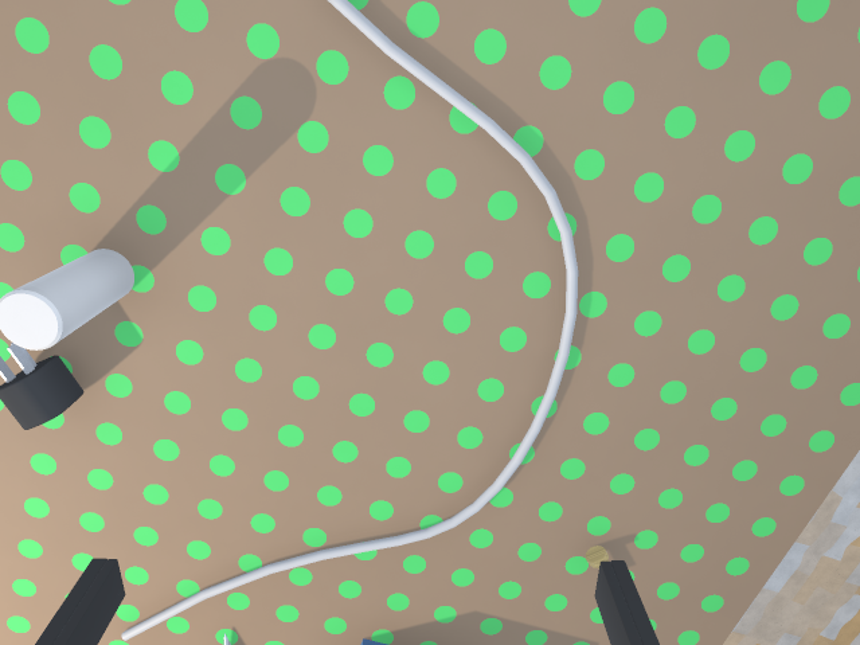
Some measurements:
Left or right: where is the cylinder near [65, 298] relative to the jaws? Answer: Left.
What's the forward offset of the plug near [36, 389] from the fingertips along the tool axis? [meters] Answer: 0.197 m.
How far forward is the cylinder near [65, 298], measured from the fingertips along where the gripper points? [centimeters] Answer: 16.5 cm.
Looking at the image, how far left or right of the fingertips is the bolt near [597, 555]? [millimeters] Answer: Right 128 mm.
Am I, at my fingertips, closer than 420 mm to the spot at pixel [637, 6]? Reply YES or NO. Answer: YES.
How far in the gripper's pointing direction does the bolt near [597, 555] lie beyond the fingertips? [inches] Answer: 8.5 in.
